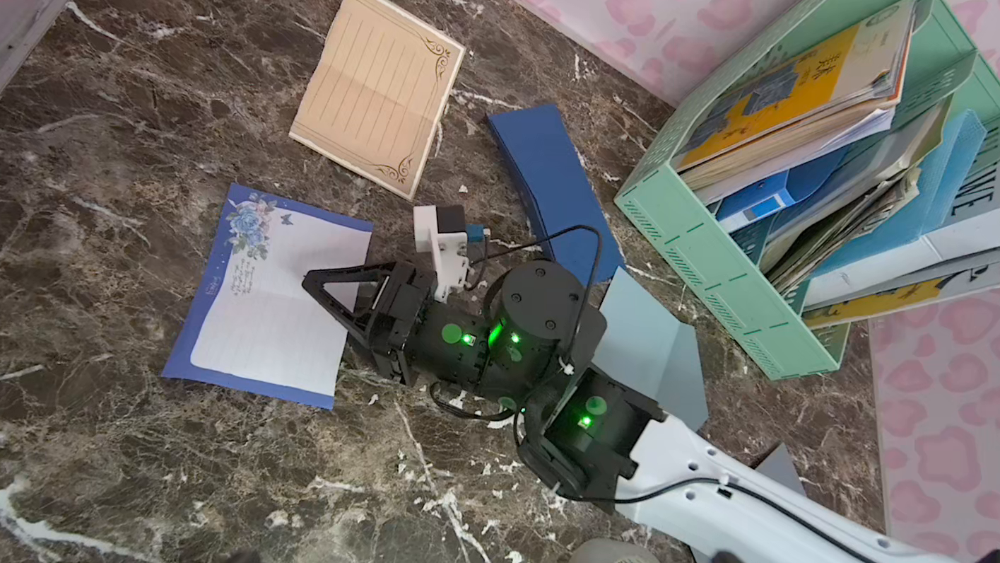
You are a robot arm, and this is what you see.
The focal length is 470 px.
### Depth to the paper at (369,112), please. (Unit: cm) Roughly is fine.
49 cm

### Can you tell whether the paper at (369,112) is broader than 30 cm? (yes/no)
no

